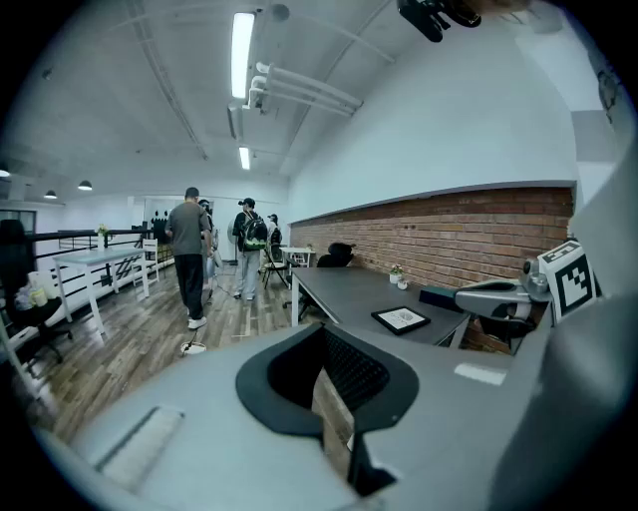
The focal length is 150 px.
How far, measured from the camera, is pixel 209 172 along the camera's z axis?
3.537 meters

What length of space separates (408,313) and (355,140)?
1.853 metres

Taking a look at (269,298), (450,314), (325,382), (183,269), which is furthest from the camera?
(269,298)

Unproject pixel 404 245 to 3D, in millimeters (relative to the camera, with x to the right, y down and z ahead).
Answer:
(689, -61, 1151)

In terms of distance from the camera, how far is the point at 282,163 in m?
3.776

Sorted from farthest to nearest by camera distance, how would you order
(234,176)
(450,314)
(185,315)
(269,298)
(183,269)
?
(234,176) → (269,298) → (185,315) → (183,269) → (450,314)

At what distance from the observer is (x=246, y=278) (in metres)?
2.163

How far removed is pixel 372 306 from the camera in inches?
25.66

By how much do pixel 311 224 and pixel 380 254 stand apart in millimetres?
1974

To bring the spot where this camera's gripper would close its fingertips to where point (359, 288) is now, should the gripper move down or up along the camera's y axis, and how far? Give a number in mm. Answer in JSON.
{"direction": "down", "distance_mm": 171}

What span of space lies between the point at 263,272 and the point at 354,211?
2.376m

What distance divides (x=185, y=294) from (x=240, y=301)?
0.869 meters

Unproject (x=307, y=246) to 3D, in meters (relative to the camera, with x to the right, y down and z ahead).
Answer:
(-0.289, -0.139, 3.261)

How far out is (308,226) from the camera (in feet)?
10.767

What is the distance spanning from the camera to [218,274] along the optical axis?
311.7 cm

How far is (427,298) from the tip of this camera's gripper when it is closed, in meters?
0.806

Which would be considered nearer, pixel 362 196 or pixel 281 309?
pixel 362 196

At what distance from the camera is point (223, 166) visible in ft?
12.068

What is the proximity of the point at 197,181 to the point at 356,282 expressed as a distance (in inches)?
198.87

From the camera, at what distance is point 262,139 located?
2.671 m

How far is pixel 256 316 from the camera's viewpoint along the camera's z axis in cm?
171.4

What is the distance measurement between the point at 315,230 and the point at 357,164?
1.592m

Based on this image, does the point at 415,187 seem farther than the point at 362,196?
No

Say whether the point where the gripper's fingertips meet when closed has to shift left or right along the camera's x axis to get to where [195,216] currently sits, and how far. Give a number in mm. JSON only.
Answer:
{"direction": "left", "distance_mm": 1312}

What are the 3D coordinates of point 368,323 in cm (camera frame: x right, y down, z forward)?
(17.4, 26.2, 50.7)

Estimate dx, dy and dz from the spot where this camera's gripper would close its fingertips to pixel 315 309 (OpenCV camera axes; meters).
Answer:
(-0.082, 0.752, 1.914)

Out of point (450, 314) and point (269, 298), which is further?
point (269, 298)
